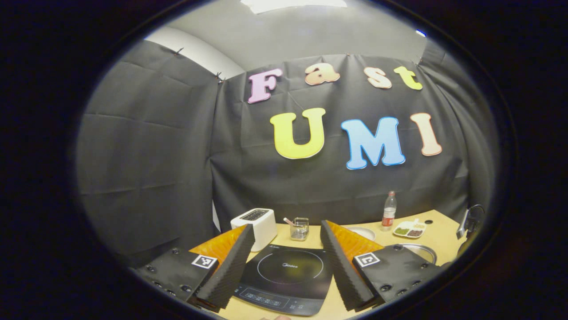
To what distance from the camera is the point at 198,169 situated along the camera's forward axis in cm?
86.6

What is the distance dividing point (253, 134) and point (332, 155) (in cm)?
53.0

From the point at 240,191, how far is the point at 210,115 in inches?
29.97

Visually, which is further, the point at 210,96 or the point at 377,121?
the point at 210,96

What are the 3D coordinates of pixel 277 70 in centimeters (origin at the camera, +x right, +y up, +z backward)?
(-6.1, 84.5, -93.4)

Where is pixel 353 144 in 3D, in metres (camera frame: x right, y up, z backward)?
(0.393, 0.118, -0.739)

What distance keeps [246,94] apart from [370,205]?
1.240 meters

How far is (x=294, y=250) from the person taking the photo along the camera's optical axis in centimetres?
44.1

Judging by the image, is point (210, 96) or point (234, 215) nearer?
point (234, 215)

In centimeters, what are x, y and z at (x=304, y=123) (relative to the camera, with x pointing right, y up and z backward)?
(12.0, 26.9, -83.7)

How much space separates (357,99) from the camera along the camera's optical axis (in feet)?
2.432

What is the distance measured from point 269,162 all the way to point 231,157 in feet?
0.973

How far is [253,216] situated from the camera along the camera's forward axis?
587mm

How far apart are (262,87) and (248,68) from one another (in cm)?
188.8

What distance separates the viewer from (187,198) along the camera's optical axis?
746 mm

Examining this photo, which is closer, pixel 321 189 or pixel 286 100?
pixel 321 189

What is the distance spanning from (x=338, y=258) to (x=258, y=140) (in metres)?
0.894

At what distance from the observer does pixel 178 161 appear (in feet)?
2.440

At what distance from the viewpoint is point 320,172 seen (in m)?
0.787

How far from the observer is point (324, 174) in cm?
77.9

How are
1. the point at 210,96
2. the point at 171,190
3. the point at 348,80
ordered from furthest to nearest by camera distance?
1. the point at 210,96
2. the point at 348,80
3. the point at 171,190

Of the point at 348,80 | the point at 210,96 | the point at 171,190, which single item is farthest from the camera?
the point at 210,96

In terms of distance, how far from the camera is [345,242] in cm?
9.4
